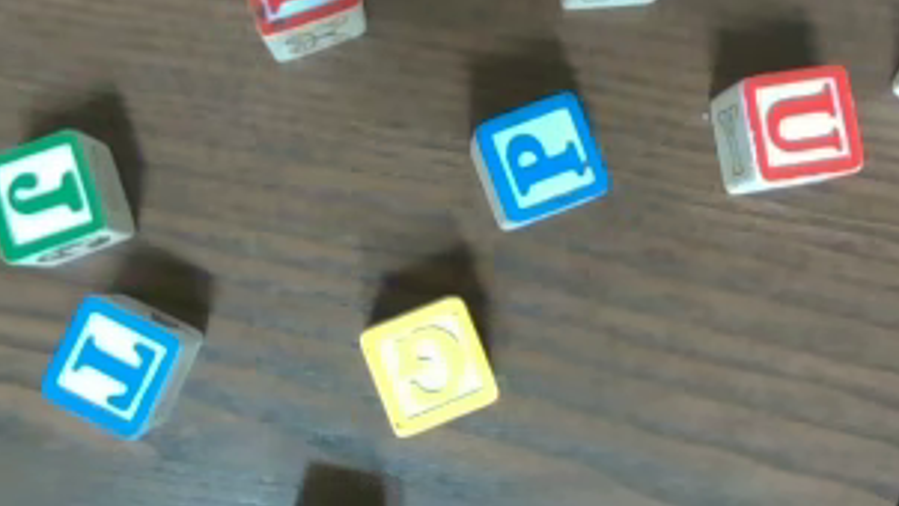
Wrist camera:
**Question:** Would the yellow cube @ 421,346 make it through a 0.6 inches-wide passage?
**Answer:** No

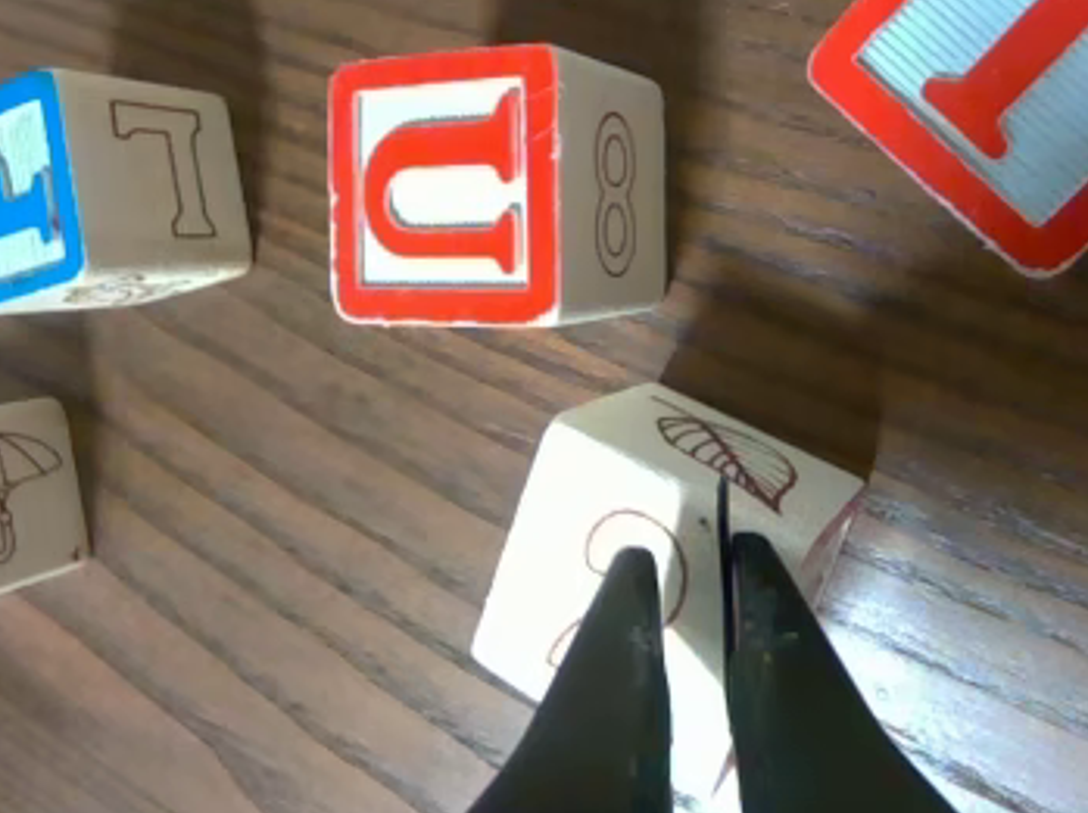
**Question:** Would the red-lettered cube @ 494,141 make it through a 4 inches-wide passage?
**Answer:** Yes

